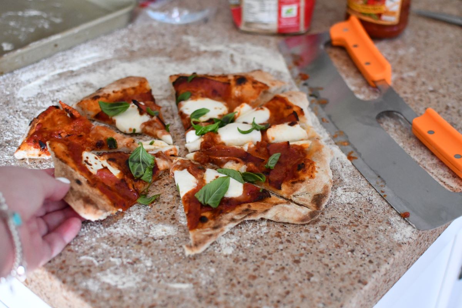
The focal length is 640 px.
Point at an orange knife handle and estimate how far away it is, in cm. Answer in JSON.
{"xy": [361, 50], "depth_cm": 79.2}
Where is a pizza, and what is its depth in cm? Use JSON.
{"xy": [218, 163], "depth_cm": 62.5}
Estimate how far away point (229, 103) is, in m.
0.70
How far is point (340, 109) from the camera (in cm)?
71.1
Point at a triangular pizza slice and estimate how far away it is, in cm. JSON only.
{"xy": [226, 203], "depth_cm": 57.6}
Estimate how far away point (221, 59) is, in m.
0.81
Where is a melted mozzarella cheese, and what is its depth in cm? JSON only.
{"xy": [204, 104], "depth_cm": 68.6}
